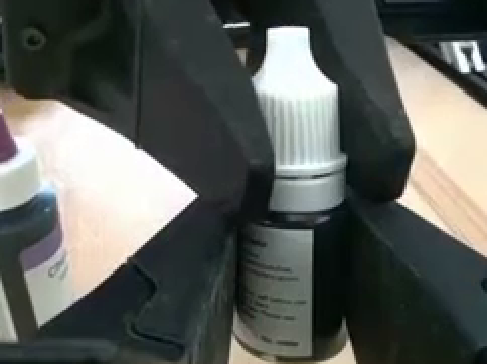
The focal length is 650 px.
In a depth map from this camera where larger values mean farther, would the white cap at (296, 93) have a smaller value than the purple-capped jar at (11, 224)?
=> Yes.
Which side of the purple-capped jar at (11, 224) needs a block so the printed paper label at (274, 292) can't slide sideways into it, right or left, from the camera's view?
=> Right.
Would you be wrong to say the purple-capped jar at (11, 224) is in neither the centre nor the right of the picture?
=> No.
After applying np.flipud to the image, which would appear lower, the white cap at (296, 93) or the purple-capped jar at (11, 224)?
=> The white cap.
